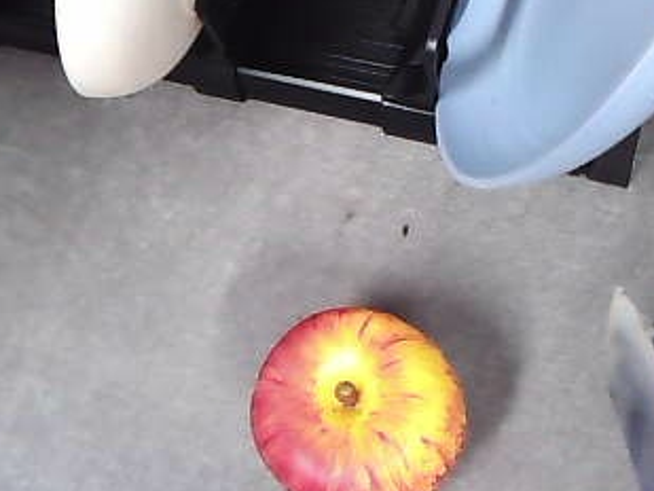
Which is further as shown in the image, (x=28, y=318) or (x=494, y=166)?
(x=28, y=318)

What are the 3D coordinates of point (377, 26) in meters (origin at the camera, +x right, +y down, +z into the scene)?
(0.022, -0.095, 0.410)

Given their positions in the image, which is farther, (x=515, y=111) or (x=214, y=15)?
(x=214, y=15)

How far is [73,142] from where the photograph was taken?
0.434 metres

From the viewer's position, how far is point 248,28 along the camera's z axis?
409mm

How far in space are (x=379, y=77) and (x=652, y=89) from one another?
0.177 metres

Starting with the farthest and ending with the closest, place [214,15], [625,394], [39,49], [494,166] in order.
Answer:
[39,49], [214,15], [494,166], [625,394]

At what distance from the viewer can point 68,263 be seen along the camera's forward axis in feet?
1.372

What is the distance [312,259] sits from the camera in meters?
0.397

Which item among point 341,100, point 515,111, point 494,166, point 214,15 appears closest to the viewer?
point 494,166

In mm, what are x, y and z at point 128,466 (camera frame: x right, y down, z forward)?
(-18, 20, 89)

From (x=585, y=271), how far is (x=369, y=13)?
143 millimetres

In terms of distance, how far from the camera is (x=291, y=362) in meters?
0.325

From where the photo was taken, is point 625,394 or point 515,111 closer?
point 625,394

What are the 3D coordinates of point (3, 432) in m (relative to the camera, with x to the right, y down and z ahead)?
(-0.135, 0.078, 0.404)

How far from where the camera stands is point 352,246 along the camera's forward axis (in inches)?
15.54

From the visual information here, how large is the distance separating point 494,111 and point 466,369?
0.099 m

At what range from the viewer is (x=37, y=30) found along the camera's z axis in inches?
16.89

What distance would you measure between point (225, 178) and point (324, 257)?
0.058 m

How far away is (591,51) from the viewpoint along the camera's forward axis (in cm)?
29.3

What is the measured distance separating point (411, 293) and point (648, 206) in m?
0.097

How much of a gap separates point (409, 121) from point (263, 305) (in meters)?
0.097

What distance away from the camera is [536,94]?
33.7cm
